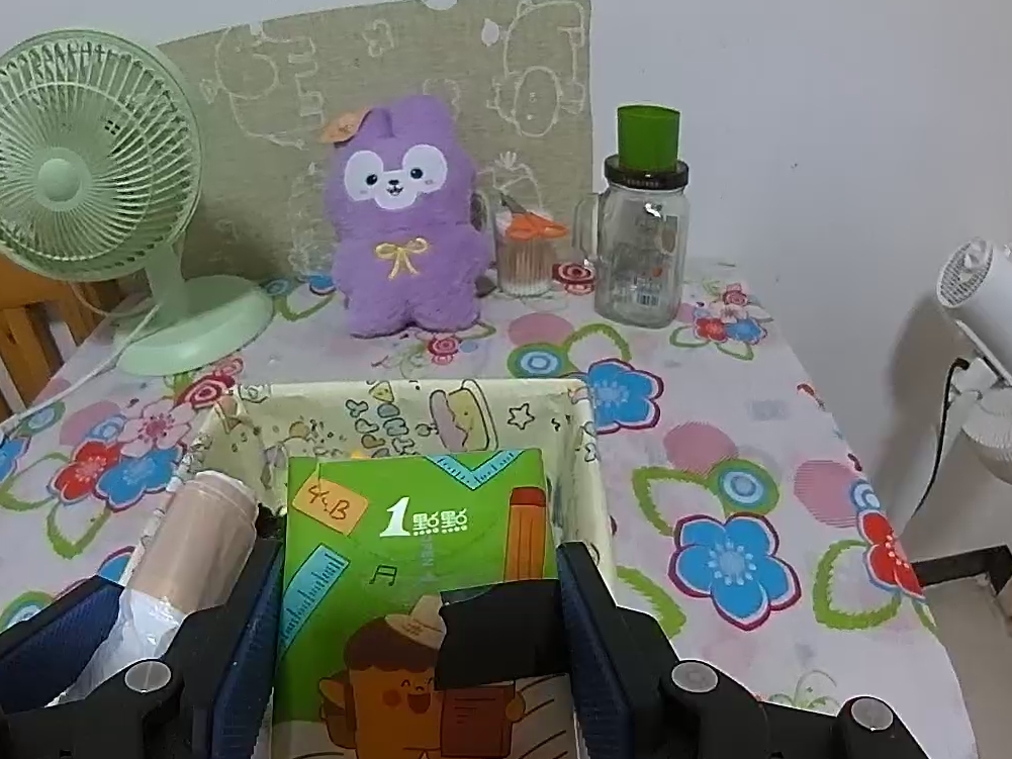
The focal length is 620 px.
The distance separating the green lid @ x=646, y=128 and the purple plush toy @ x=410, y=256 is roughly 22.1 cm.
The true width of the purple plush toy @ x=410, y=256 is 12.2 cm.
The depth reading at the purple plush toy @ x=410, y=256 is 51.3 cm.
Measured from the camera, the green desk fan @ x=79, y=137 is 37.2 cm away.
